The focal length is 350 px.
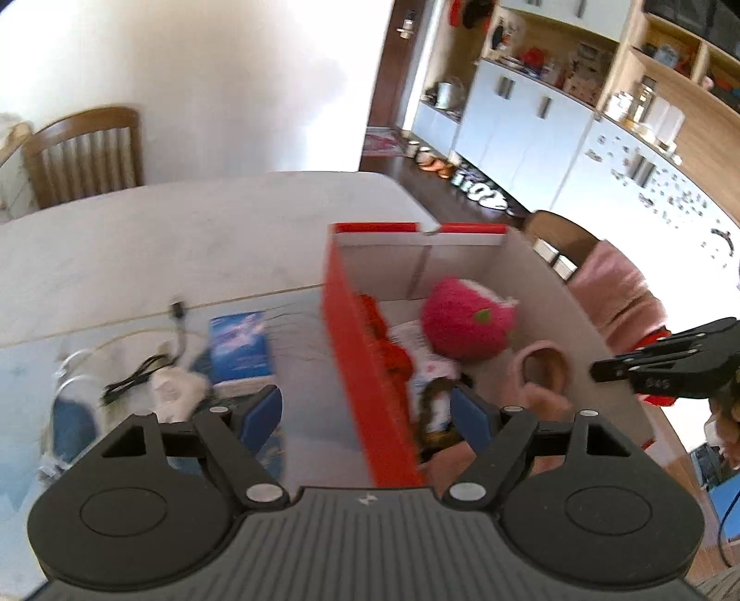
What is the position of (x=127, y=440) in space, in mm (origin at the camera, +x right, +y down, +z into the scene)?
(-64, 35, 72)

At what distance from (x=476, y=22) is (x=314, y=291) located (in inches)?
117.33

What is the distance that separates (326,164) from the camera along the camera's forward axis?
134.3 cm

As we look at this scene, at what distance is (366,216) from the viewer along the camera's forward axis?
0.522 m

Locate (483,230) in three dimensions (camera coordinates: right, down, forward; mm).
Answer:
(129, -85, 361)

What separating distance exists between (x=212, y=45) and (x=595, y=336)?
124.1cm

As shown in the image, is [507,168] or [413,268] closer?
[413,268]

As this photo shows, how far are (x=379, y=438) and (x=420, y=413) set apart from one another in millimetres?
75

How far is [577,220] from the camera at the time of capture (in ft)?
5.503

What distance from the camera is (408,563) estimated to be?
42 millimetres

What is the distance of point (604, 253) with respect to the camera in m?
0.563

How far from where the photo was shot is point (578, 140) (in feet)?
4.941

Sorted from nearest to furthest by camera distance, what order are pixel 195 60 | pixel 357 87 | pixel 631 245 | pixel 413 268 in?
pixel 413 268 → pixel 195 60 → pixel 357 87 → pixel 631 245

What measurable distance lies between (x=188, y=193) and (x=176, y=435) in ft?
1.706

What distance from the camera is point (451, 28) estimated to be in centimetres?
215.0

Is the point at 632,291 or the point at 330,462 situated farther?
the point at 632,291

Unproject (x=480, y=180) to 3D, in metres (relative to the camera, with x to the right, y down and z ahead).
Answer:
(0.837, -0.926, 2.322)

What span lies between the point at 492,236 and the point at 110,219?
21.43 inches

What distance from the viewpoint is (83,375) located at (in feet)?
0.851

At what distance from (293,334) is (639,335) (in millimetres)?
583

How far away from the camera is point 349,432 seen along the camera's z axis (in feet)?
0.950

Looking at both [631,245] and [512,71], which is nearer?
[631,245]

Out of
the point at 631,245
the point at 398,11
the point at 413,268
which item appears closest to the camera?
the point at 413,268
